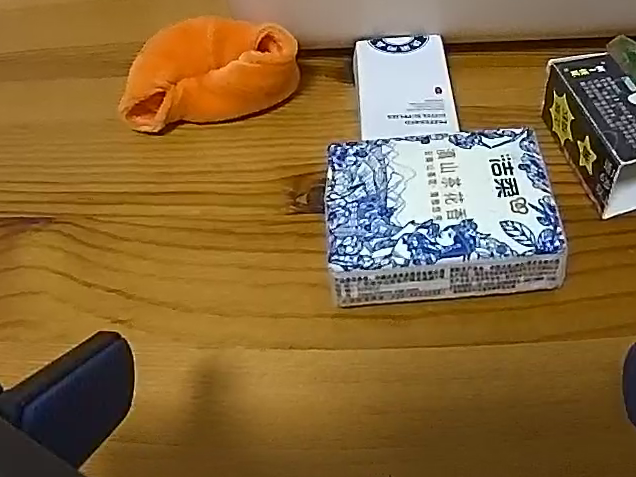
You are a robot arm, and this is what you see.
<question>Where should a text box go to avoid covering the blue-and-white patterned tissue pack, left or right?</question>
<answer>left</answer>
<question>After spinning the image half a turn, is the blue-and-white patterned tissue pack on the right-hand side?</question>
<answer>no</answer>
